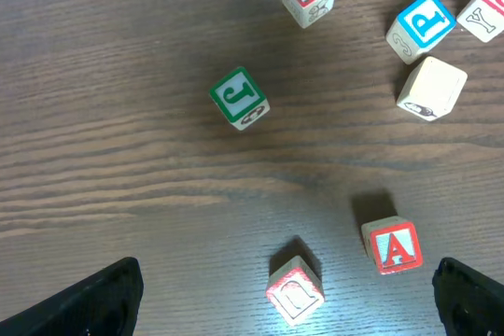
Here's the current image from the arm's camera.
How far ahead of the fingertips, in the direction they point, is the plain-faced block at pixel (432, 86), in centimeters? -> 13.4 centimeters
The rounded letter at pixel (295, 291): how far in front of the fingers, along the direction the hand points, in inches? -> 2.9 inches
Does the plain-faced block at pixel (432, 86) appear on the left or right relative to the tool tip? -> right
